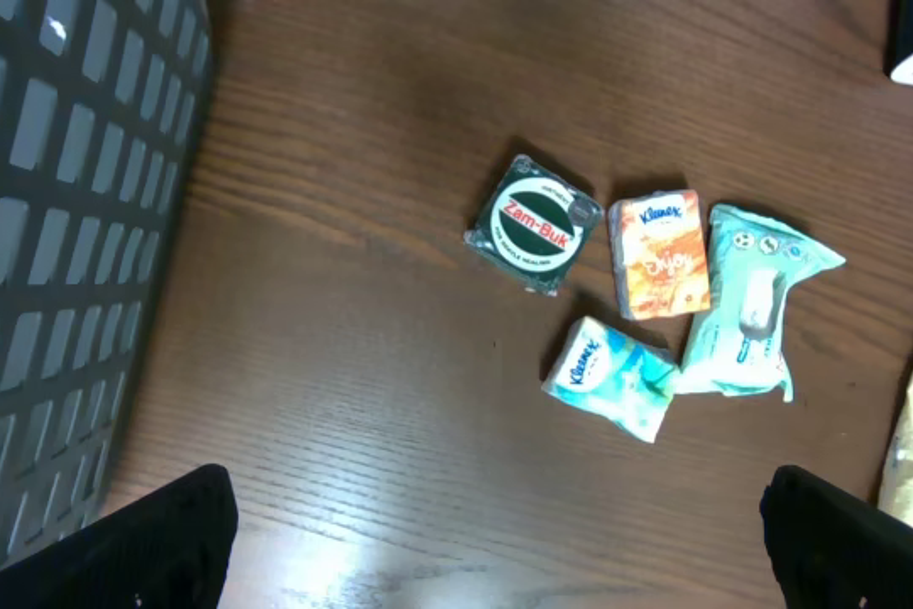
Input: Shift the hand to face the grey lattice basket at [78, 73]: how much over and up or down (centimetres)?
Output: left: 13.4 and up: 6.2
Input: Does aligning the hand with the long teal pack at [766, 256] involve moving right? (yes/no)
Output: Yes
Input: Is the gripper's aim off the small teal Kleenex pack at [612, 374] by no more than 5 centimeters? (yes/no)
Output: No
Input: Along the gripper's forward direction, how far do the fingertips have left to the small teal Kleenex pack at [612, 374] (centimetres)?
Output: 20.1
Input: Would you say the orange Kleenex pack at [656, 235] is less than 20 centimeters from the gripper's fingertips? (yes/no)
Output: No
Input: How far is the long teal pack at [766, 256] from where the picture was taken (centimetres)?
Output: 33.5
Input: In the direction the gripper is pointing, how far off is the grey lattice basket (centimetres)?
Output: 12.0
